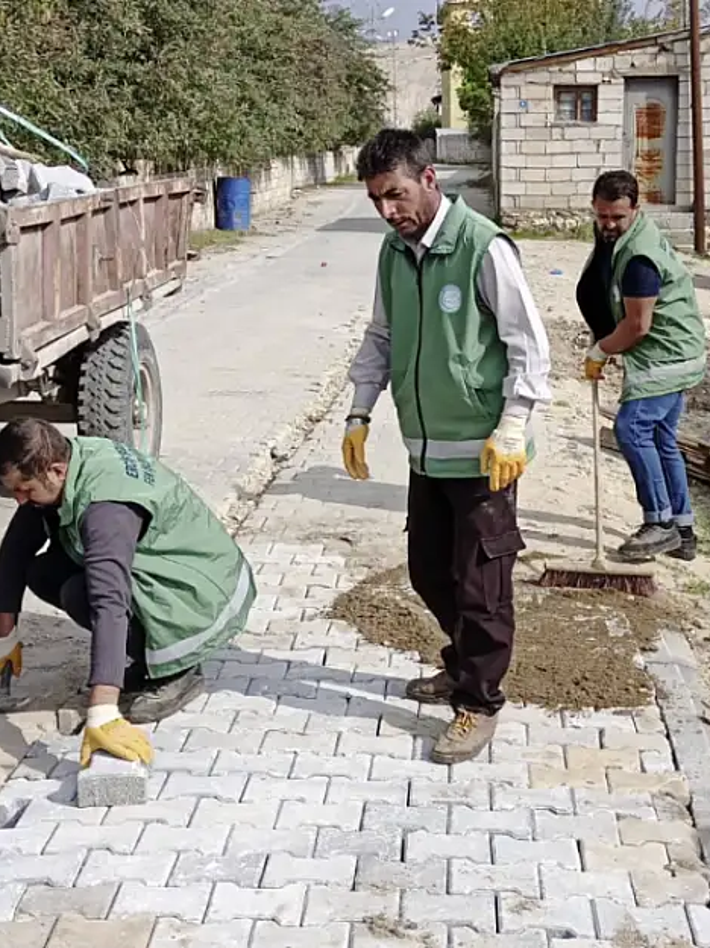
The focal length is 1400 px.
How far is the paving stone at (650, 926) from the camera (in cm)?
337.7
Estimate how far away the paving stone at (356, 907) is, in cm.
340.8
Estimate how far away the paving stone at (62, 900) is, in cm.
337.5
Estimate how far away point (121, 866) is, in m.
3.525
